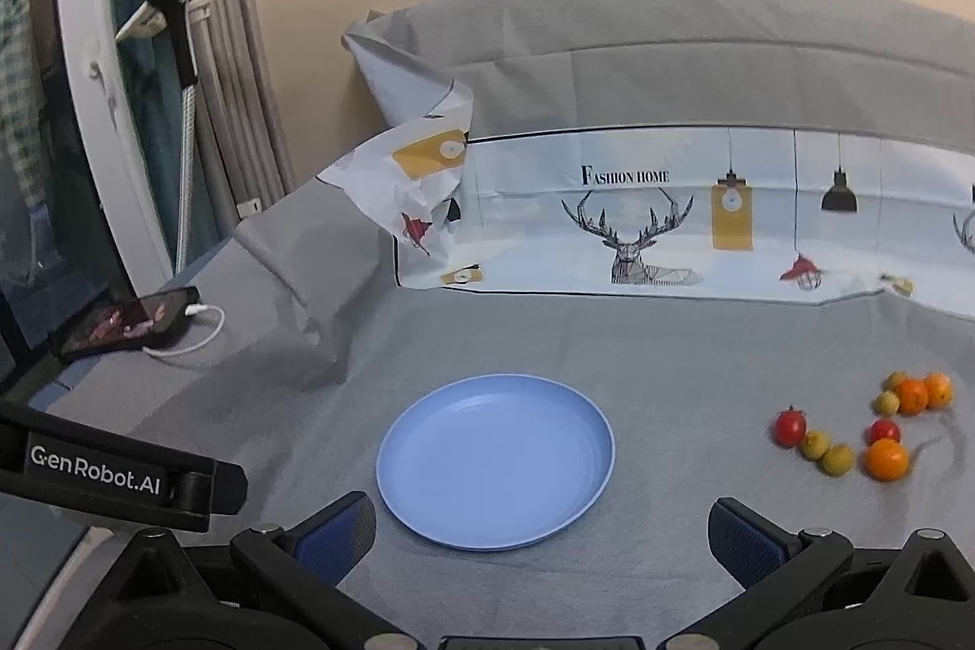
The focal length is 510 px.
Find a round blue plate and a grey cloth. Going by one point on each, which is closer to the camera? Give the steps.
Round blue plate: pixel (497, 460), depth ≈ 42.5 cm
Grey cloth: pixel (616, 343), depth ≈ 55.1 cm
Compare the depths: 42.5 < 55.1
Closer: round blue plate
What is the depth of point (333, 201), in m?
0.555
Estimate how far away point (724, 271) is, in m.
0.649
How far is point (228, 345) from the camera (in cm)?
37.9
